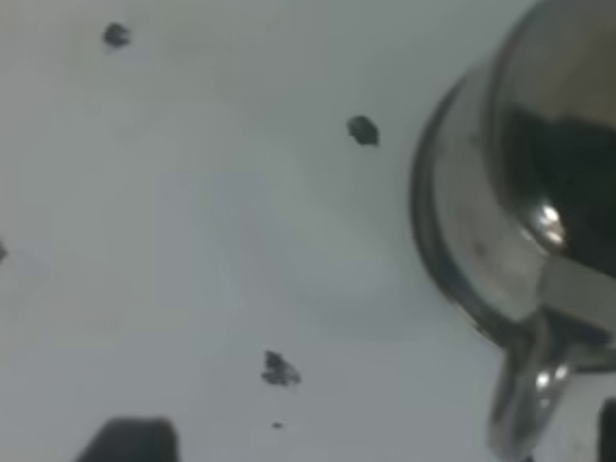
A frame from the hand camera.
What is the depth value of the surface at 5,1? Roughly is fine. Answer: Maybe 382 mm.
Range to the surface at 78,439? Roughly is fine. Answer: I'd estimate 356 mm.
i need the depth for the surface at 563,372
Roughly is fine. Answer: About 288 mm from the camera.
Which sits closer to the camera, the surface at 277,160 or the surface at 571,104, in this frame? Answer: The surface at 571,104, it seems.
What's the depth of the surface at 407,253 in this frame? Roughly is fine. Answer: 366 mm.
